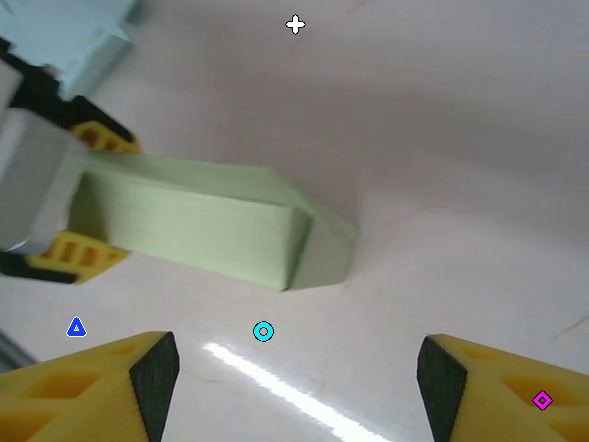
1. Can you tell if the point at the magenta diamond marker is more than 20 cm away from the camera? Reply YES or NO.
NO
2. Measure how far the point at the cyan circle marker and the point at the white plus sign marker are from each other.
24.5 cm
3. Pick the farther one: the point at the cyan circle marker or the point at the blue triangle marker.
The point at the blue triangle marker
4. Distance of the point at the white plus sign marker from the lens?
29.3 cm
